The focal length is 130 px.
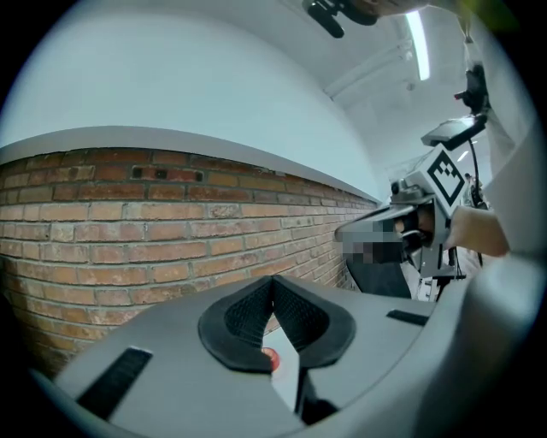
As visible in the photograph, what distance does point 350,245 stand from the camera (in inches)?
5.84

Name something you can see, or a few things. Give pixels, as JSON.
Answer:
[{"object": "apple", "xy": [273, 360]}]

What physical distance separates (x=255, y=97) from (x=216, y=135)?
0.882ft

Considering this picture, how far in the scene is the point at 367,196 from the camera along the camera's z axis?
52.02 inches

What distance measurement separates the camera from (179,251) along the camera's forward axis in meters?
0.307

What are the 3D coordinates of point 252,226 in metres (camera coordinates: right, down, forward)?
(-0.075, 0.034, 0.464)

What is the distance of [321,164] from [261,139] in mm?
354

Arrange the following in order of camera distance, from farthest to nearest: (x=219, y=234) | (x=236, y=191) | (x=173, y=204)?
(x=236, y=191), (x=219, y=234), (x=173, y=204)

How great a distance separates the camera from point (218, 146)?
1.051ft

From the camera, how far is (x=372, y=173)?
1.641 meters

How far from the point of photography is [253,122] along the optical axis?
14.01 inches

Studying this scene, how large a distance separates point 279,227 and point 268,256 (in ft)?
0.432

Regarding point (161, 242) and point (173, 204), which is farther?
point (173, 204)

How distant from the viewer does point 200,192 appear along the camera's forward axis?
1.205 feet

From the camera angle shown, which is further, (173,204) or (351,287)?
(351,287)

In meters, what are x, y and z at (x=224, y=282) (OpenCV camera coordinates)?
(-0.154, 0.208, 0.367)

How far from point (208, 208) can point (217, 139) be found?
204 mm

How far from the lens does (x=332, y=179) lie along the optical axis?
680mm
